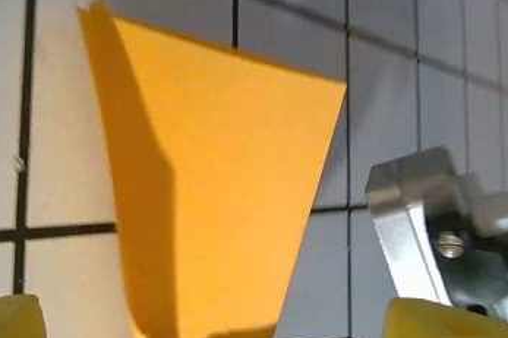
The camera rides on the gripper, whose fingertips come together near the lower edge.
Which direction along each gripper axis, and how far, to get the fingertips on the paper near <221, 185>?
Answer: right by 0.3 centimeters, down by 2.1 centimeters and forward by 7.4 centimeters
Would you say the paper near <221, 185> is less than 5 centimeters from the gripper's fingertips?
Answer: no
